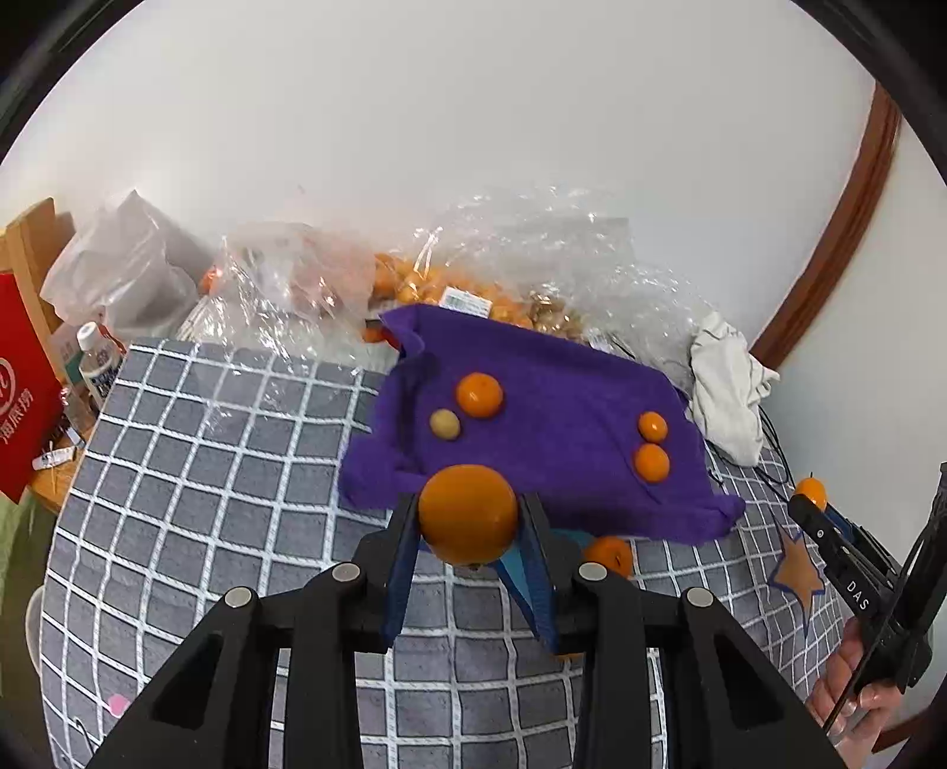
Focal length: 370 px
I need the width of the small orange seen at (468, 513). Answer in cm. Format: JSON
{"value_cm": 3.1}
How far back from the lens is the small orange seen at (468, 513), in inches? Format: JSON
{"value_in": 4.2}
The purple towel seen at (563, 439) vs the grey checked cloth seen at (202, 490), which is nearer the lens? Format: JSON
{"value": "grey checked cloth"}
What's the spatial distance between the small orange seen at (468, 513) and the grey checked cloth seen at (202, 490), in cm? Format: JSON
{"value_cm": 22.8}
